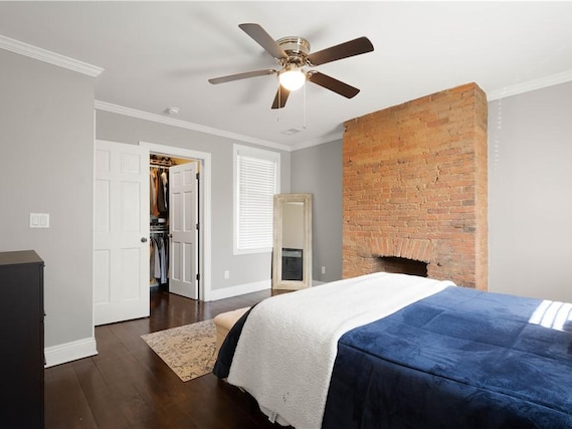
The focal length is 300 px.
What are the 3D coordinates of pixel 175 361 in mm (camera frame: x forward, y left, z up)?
(2493, 904, -1204)

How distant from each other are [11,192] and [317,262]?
380 centimetres

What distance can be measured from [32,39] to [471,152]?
3.80m

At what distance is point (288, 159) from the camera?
542cm

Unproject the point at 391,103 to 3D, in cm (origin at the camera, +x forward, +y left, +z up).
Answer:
(344, -122, 128)

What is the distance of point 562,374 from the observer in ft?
3.22

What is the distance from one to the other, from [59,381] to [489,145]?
435 cm

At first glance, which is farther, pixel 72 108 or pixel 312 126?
pixel 312 126

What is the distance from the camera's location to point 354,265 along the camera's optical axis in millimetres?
3886

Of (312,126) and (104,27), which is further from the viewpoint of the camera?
(312,126)

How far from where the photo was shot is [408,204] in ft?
11.0

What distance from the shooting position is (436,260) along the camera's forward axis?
10.3 ft

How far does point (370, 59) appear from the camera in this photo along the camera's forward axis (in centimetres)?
248

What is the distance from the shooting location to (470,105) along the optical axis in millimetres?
2895

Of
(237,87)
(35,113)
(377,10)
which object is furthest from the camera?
(237,87)

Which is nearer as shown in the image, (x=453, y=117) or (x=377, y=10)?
(x=377, y=10)

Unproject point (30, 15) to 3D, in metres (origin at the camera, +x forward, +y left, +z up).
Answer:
(2.00, 1.66, 1.30)

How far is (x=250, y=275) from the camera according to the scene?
191 inches

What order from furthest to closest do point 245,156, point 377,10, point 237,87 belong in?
point 245,156
point 237,87
point 377,10

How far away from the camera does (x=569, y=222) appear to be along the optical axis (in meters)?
2.65

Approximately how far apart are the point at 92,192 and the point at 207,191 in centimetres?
176

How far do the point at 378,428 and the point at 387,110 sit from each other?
3319mm

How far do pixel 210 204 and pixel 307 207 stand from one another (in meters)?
1.56
